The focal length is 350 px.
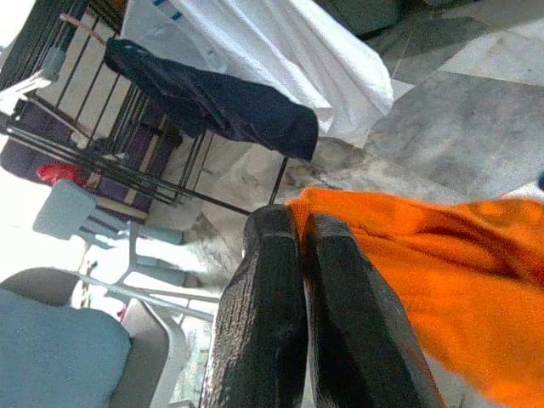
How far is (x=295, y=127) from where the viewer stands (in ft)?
1.909

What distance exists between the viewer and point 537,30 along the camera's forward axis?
82.7 cm

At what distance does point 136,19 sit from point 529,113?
87.2 cm

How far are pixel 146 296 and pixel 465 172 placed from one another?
867 mm

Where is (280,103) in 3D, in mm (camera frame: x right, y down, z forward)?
(11, -168, 571)

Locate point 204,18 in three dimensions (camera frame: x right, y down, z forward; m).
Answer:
(-0.134, -0.359, 0.658)

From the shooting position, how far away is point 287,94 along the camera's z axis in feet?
2.429

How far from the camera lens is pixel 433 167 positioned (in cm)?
87.3

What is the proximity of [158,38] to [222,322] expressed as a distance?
29.84 inches

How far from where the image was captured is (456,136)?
0.858 metres

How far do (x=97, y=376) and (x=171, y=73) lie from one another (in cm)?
72.9

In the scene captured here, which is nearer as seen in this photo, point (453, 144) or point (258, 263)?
point (258, 263)

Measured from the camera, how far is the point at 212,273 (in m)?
1.347

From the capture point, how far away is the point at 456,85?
909 millimetres

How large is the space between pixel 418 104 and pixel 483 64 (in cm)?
17.9

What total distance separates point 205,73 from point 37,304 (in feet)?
2.294

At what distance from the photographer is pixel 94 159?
1171mm

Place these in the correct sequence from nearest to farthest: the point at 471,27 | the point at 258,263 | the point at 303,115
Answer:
1. the point at 258,263
2. the point at 303,115
3. the point at 471,27

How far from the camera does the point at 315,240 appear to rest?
76 millimetres

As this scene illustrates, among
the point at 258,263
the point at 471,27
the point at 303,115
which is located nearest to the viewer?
the point at 258,263

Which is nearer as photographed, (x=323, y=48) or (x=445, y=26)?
(x=323, y=48)

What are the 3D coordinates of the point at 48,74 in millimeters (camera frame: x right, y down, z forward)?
(-358, -206, 538)

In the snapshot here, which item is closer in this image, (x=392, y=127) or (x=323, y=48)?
(x=323, y=48)
